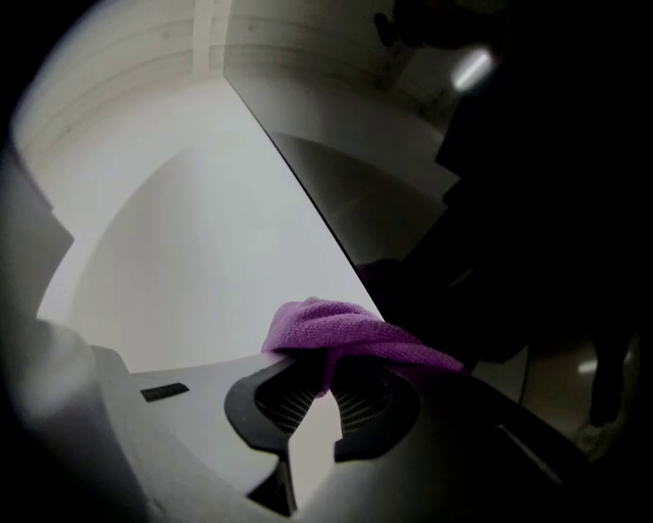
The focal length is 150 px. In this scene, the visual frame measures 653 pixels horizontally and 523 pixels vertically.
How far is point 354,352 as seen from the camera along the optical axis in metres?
0.082

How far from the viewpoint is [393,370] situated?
66 mm

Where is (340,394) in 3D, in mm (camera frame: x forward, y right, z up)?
(86, 8, -91)

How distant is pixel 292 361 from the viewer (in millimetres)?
73

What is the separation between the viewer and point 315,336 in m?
0.083

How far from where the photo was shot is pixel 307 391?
8.1 centimetres

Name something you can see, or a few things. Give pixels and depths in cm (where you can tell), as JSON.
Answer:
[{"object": "purple cloth", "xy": [347, 337], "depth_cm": 7.8}, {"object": "TV screen", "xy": [510, 204]}]

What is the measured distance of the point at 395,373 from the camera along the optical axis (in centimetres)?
6.3

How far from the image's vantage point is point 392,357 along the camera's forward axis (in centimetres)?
7.3

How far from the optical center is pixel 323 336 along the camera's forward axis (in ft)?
0.269

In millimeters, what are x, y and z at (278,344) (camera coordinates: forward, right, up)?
(89, -32, -53)
